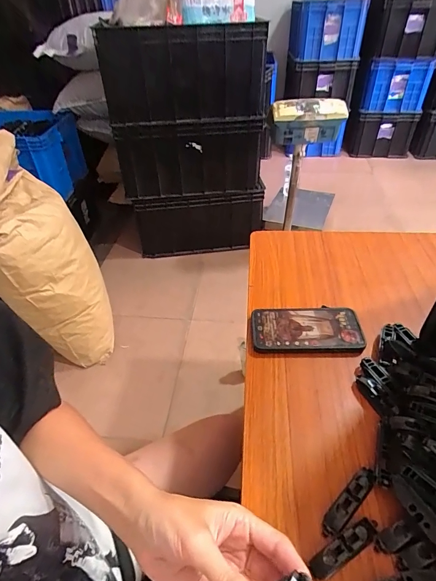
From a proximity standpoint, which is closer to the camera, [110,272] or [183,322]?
[183,322]

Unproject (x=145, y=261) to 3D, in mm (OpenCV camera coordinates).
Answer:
(-367, -144, 1762)

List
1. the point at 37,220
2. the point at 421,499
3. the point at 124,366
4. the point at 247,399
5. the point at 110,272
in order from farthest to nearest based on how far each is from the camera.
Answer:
the point at 110,272 > the point at 124,366 > the point at 37,220 > the point at 247,399 > the point at 421,499

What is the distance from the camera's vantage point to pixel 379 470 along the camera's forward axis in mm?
372

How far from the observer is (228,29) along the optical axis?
1224 millimetres

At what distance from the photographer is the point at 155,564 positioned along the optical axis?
0.246 m

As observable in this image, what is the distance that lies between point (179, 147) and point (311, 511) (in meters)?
1.427

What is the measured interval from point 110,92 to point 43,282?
33.00 inches

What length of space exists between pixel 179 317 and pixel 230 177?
0.678 metres

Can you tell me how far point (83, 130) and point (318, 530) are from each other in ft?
7.337

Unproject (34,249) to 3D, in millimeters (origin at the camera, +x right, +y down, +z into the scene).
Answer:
(-545, -123, 1039)

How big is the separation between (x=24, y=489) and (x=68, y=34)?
2064 mm

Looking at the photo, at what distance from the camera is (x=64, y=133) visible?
192.7 centimetres

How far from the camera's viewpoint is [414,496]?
333 mm

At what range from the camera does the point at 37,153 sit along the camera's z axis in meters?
1.606

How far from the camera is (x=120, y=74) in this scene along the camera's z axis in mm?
1300

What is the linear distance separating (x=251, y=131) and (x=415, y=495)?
145.5 cm

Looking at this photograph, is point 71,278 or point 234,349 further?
point 234,349

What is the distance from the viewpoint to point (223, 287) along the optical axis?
5.061 feet

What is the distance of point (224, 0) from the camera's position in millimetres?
1333

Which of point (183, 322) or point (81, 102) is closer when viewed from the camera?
point (183, 322)

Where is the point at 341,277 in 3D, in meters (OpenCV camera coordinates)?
(0.233, -0.024, 0.658)

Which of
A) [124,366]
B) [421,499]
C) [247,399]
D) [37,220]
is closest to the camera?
[421,499]
